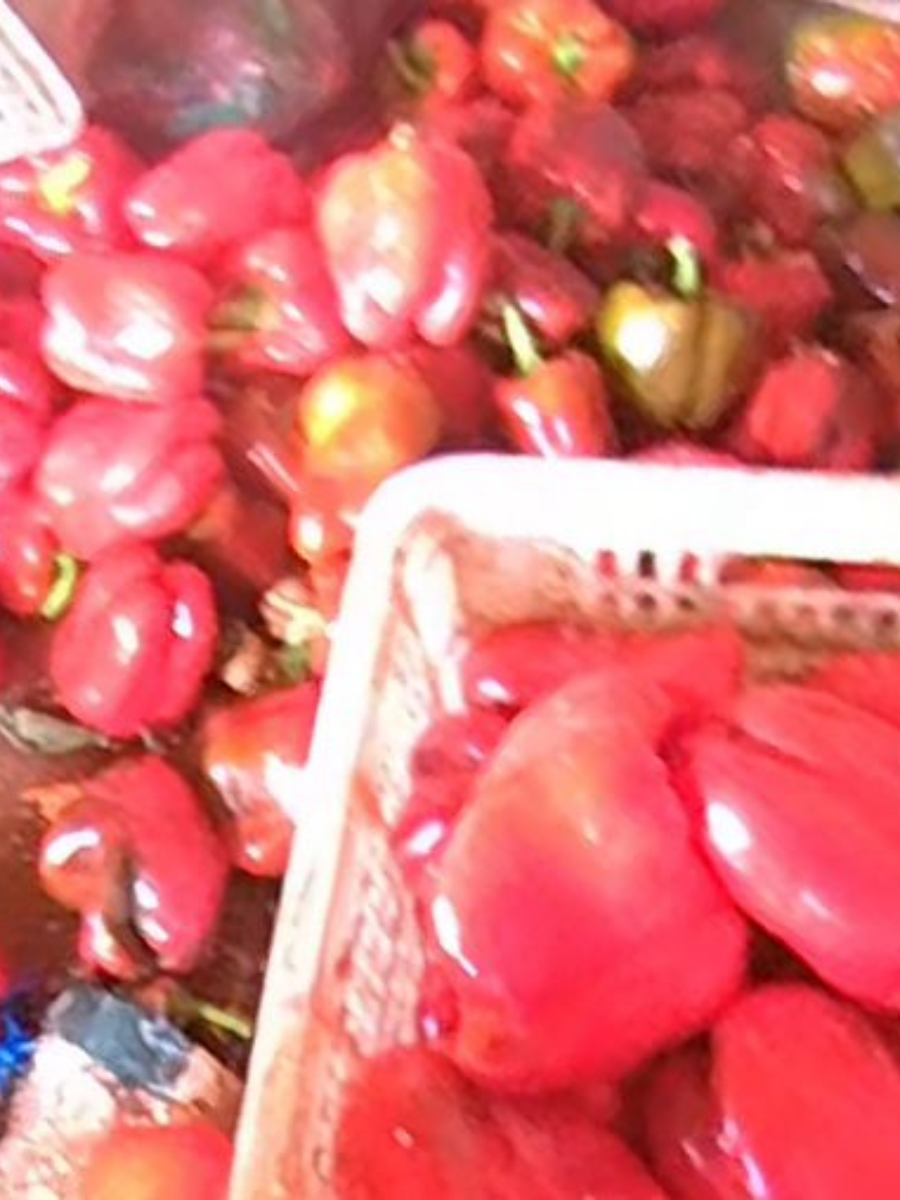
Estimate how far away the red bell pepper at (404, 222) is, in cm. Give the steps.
Edges: (397, 126), (397, 345)
Actual size: about 13.5 cm
Apparent size = 345 - 126 = 219 px
Focal length: about 1600 px
Depth = focal length * actual size / apparent size = 1600 * 13.5 / 219 = 98.6 cm
